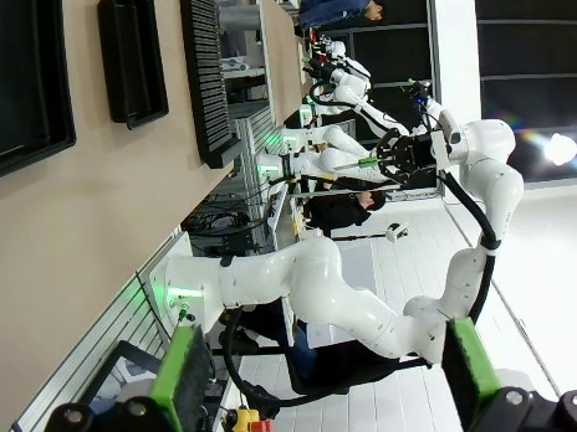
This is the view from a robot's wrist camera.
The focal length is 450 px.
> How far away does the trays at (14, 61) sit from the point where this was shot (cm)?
~35.7cm.
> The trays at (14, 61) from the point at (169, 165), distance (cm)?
~40.1cm.
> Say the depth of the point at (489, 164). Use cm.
~87.6cm.
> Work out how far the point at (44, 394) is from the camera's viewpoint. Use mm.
~539mm.
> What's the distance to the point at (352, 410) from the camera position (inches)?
~117.9in.
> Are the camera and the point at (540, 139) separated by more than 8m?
No.
